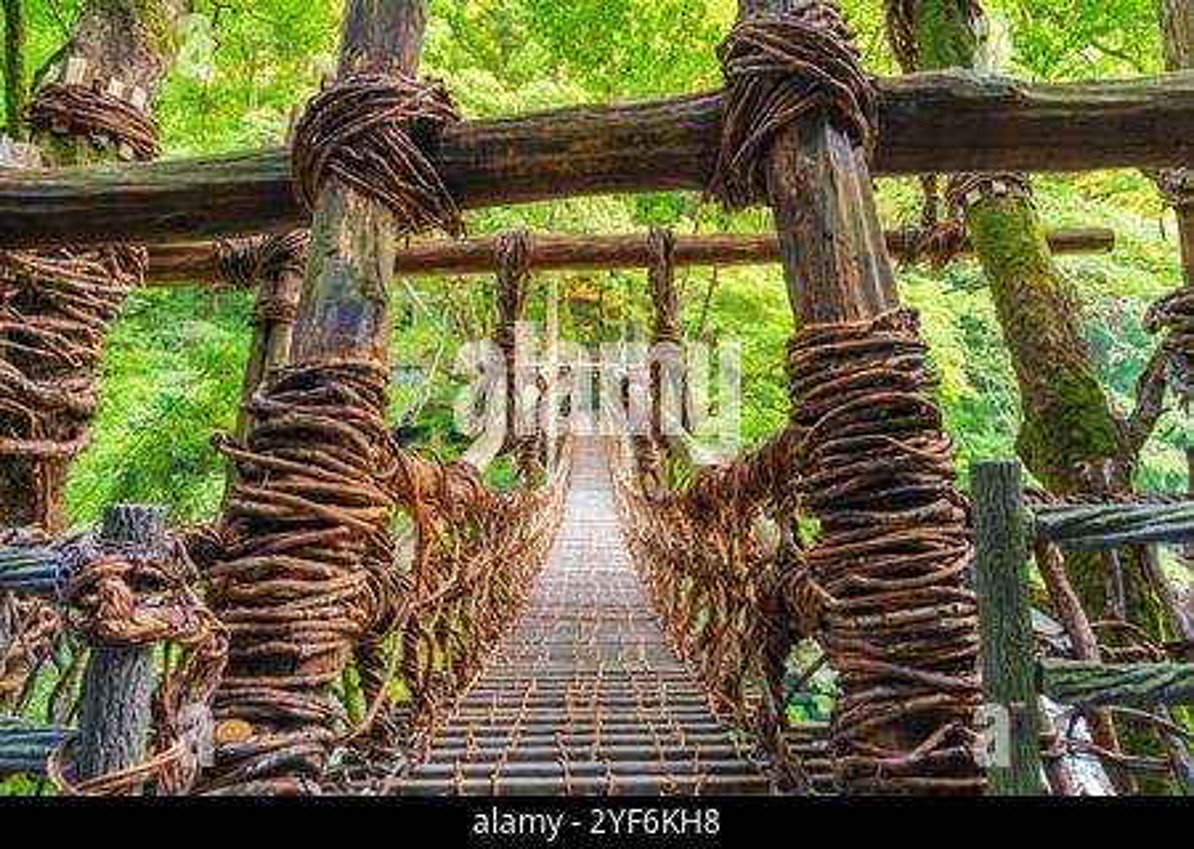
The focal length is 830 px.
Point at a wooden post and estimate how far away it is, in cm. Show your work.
Pixel: (1006, 624)
Opposite edges: (993, 462), (1020, 794)
Apparent span = √((1020 - 993)² + (794 - 462)²) = 333 px
Physical span ≈ 95.6 cm
Depth = focal length · physical span / apparent span = 830 · 95.6 / 333 = 238.3 cm
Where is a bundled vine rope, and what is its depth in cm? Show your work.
Pixel: (884, 555)
Opposite edges: (858, 322), (916, 789)
Apparent span = √((916 - 858)² + (789 - 322)²) = 471 px
Physical span ≈ 149.1 cm
Depth = focal length · physical span / apparent span = 830 · 149.1 / 471 = 262.7 cm
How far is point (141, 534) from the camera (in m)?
2.239
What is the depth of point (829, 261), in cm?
298.3
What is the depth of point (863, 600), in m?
2.597
